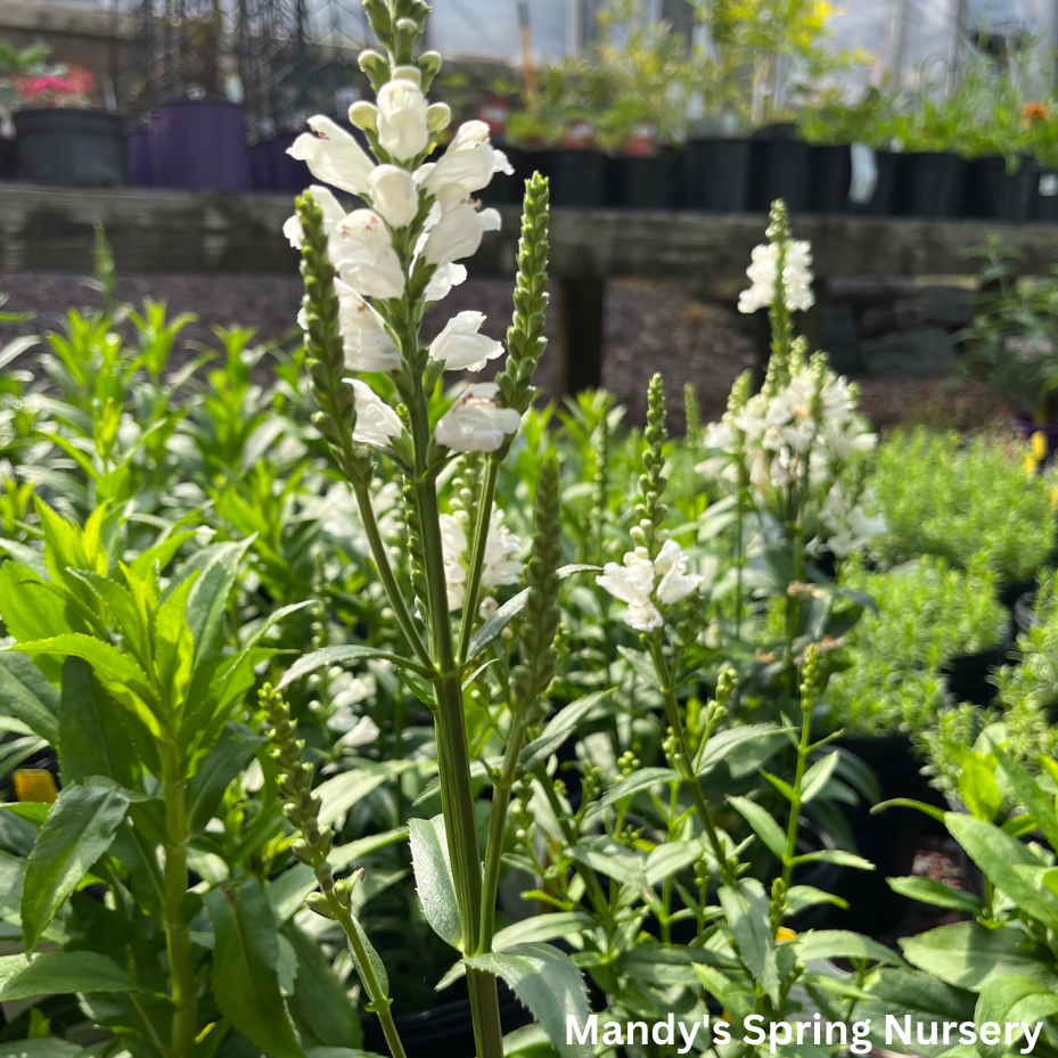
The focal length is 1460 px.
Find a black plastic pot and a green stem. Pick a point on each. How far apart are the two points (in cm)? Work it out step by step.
Black plastic pot: pixel (883, 837), depth ≈ 101.6 cm
Green stem: pixel (685, 754), depth ≈ 66.3 cm
Difference across the image ≈ 20.8 cm
Depth difference = 101.6 - 66.3 = 35.3 cm
Distance = sqrt(difference across the image^2 + depth difference^2) = sqrt(20.8^2 + 35.3^2) = 41.0 cm
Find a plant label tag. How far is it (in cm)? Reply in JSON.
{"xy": [863, 174], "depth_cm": 217.6}
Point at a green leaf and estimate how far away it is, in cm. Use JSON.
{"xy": [67, 852], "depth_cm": 59.1}
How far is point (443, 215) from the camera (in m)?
0.538
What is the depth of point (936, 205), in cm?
223.6
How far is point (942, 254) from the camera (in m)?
2.164
